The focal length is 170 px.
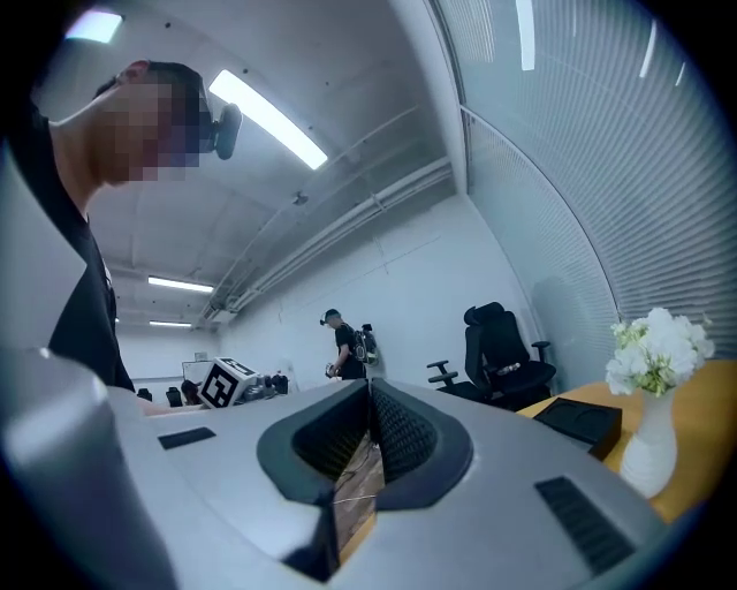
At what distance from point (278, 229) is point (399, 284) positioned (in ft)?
7.660

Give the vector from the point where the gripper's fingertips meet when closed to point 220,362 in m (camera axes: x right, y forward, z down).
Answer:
(-0.205, 0.087, 0.044)

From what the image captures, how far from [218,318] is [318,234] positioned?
13.431ft

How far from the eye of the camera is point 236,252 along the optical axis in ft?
10.187

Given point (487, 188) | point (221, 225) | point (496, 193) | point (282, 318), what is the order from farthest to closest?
point (282, 318)
point (221, 225)
point (487, 188)
point (496, 193)

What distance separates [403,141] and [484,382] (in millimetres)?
2888

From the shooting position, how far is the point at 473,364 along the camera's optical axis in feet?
4.287

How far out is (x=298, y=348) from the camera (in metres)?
2.981

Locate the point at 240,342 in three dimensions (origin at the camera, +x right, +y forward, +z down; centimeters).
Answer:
(-361.6, 411.6, 136.7)

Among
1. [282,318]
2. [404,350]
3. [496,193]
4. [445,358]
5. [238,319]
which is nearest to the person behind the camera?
[496,193]

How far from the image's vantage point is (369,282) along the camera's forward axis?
2.494 meters

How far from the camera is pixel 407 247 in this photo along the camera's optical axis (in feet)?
7.569

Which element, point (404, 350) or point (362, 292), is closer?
point (404, 350)

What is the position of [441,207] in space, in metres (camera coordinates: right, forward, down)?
(0.979, 2.136, -1.171)

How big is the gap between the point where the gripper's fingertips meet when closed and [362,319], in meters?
2.373

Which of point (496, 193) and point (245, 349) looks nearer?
point (496, 193)

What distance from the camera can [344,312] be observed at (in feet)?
8.570

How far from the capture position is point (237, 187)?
1.985m

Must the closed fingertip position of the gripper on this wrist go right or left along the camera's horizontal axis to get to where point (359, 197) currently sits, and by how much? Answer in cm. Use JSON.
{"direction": "left", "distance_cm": 14.8}

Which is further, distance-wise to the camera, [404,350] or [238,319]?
[238,319]

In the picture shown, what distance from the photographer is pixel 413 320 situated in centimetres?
210.0

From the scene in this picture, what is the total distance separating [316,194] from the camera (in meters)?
2.379

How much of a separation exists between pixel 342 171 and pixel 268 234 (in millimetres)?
1728

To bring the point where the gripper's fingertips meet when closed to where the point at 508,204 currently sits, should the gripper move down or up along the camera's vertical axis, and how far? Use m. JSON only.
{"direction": "up", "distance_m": 0.729}

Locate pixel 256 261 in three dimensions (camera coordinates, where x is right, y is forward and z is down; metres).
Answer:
(-2.419, 3.302, -0.702)

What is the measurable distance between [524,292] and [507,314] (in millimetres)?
316

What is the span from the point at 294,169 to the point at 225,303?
3.654 meters
